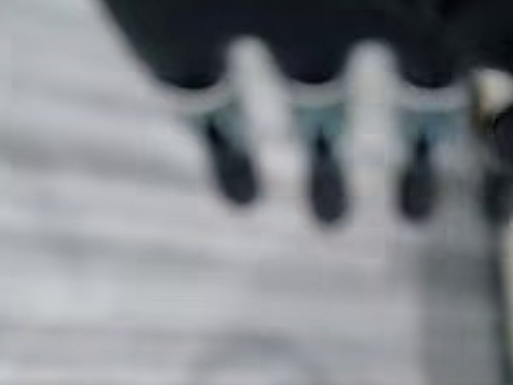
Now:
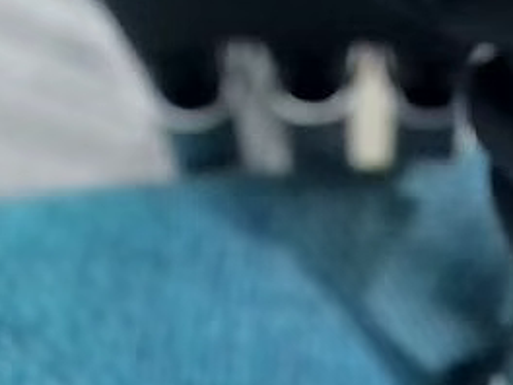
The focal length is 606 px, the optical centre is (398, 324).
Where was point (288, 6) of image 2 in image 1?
on the gripper
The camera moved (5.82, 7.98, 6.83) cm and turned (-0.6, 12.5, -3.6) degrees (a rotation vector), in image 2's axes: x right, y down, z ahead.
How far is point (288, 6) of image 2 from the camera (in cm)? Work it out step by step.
In image 1: it moves with the camera, so can't triangulate
Depth: about 9.4 cm
